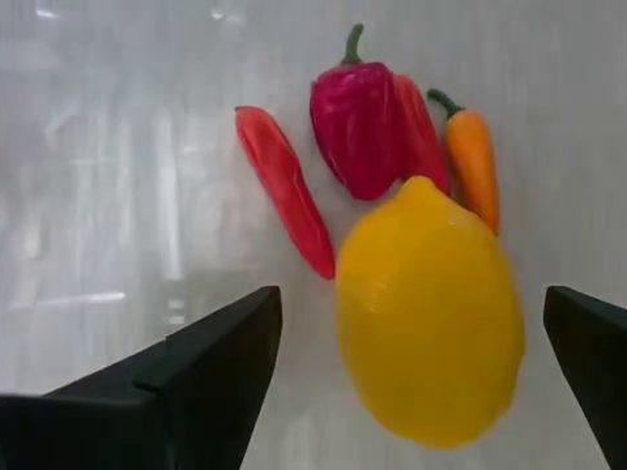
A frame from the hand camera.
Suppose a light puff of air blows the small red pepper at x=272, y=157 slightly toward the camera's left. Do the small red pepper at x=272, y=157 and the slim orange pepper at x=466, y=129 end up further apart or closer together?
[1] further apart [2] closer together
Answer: [1] further apart
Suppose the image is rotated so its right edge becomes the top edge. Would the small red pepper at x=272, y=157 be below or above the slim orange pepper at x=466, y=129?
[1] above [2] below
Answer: [2] below
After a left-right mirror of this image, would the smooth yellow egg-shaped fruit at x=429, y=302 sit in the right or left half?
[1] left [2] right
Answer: [1] left
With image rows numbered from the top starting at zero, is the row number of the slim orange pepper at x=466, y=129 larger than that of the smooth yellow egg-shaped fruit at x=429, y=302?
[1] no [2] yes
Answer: [1] no
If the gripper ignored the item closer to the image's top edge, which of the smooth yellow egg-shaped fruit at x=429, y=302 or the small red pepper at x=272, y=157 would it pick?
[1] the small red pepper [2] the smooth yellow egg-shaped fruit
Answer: [2] the smooth yellow egg-shaped fruit
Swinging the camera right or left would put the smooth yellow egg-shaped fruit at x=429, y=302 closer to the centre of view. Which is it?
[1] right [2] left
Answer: [1] right
